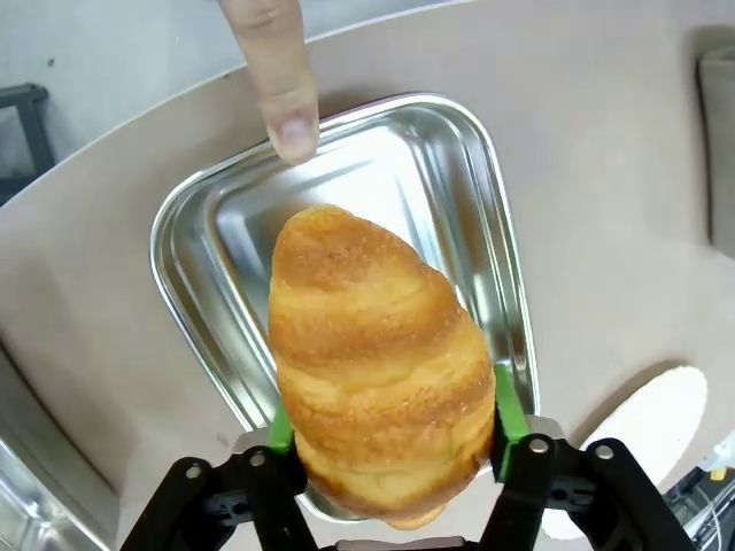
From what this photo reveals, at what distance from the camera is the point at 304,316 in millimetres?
90

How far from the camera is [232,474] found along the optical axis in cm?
9.9

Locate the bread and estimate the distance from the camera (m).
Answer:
(379, 367), 0.091 m

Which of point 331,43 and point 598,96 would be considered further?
point 598,96

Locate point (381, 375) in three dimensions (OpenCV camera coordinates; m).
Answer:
(0.003, 0.021, 0.091)

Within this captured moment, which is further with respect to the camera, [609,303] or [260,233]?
[609,303]

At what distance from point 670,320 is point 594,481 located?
276 millimetres

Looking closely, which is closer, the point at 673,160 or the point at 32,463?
the point at 32,463

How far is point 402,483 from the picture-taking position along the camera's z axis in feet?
0.324

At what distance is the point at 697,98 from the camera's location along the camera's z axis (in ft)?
0.701

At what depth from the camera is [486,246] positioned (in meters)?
0.168

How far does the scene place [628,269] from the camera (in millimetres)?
248

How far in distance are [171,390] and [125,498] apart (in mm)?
109

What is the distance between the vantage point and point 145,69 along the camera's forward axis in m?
0.813

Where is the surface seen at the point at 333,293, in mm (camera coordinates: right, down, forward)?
(-7, 2, 88)

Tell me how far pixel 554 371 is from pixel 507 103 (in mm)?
178

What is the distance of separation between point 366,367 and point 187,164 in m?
0.129

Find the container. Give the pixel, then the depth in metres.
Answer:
(482, 218), 0.157 metres

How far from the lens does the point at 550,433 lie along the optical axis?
0.105 meters
